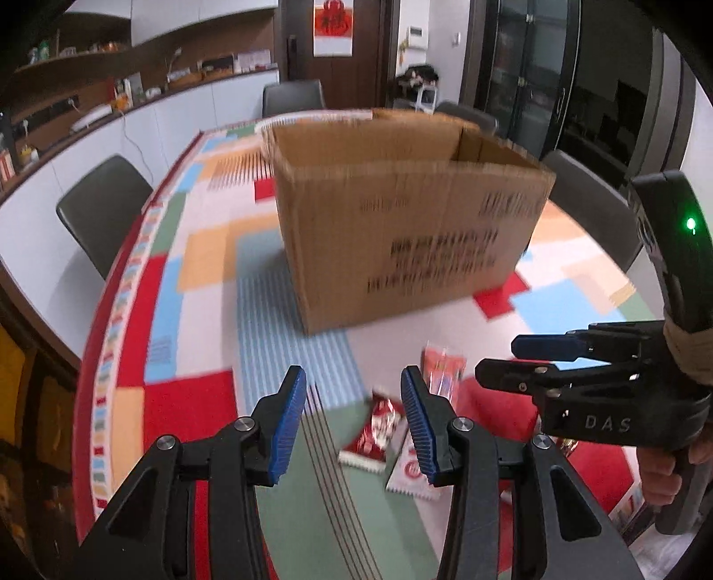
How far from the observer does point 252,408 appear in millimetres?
200

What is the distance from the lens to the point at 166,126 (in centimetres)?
126.0

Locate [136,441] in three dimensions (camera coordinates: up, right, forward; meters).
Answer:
(-0.122, -0.192, 0.161)

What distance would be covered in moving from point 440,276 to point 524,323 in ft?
0.41

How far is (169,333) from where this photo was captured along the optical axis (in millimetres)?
238

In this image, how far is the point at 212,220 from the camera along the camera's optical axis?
0.37 metres

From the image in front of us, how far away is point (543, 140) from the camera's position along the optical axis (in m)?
1.09

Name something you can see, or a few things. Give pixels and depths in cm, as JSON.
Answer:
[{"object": "orange-red packet", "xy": [441, 364], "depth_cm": 22.0}, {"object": "table", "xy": [210, 250], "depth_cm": 32.5}, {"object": "white packet", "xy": [408, 475], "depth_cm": 16.6}, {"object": "big open cardboard box", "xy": [406, 223], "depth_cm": 17.4}, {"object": "red-and-white snack packet", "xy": [372, 431], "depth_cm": 17.5}]

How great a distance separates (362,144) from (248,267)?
189 millimetres

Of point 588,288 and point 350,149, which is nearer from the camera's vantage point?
point 350,149

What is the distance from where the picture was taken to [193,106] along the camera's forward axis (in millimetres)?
1246

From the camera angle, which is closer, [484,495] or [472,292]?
[484,495]

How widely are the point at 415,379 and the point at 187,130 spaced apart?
2107 mm

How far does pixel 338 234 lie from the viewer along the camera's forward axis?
165 mm

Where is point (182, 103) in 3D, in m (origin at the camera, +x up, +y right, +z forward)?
(1.338, -1.146, 1.196)

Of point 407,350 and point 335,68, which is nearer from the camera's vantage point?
point 407,350

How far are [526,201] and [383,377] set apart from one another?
0.637ft

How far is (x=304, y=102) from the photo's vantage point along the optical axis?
131.3 centimetres
